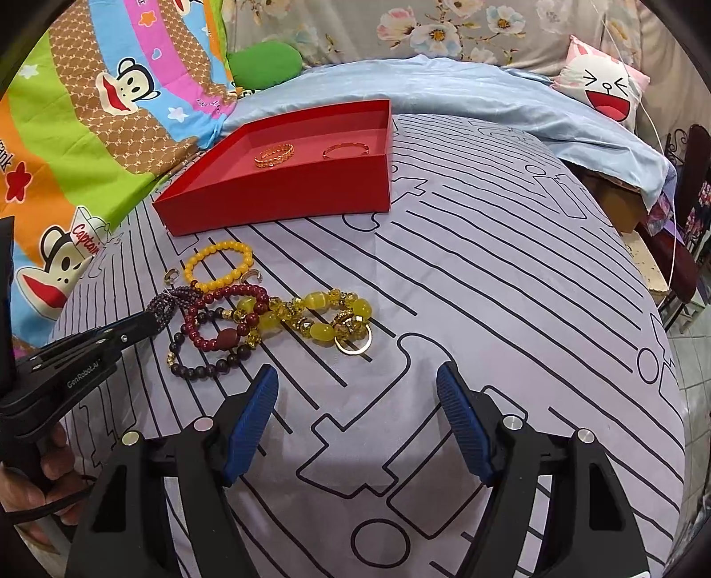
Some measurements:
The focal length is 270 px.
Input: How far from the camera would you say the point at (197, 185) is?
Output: Maybe 11.0 inches.
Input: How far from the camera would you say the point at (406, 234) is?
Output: Maybe 7.7 inches.
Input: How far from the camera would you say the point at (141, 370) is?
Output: Maybe 6.0 inches.
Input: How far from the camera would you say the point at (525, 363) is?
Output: Maybe 4.8 inches.
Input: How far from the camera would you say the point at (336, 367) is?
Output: Maybe 5.5 inches.
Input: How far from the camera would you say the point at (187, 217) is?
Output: Maybe 9.0 inches.
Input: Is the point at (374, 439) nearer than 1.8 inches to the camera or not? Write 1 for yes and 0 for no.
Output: 0
